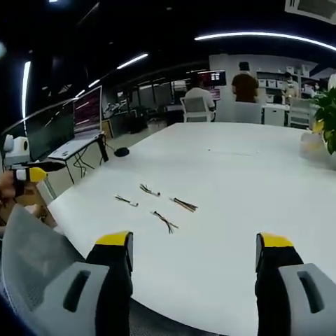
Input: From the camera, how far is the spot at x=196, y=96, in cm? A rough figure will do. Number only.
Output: 223
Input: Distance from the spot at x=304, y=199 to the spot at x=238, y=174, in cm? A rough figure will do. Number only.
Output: 23
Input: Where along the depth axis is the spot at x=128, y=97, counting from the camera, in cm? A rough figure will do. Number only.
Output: 503
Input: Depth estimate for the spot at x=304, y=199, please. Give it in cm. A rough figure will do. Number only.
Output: 25
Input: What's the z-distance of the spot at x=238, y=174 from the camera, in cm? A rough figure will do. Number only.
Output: 43
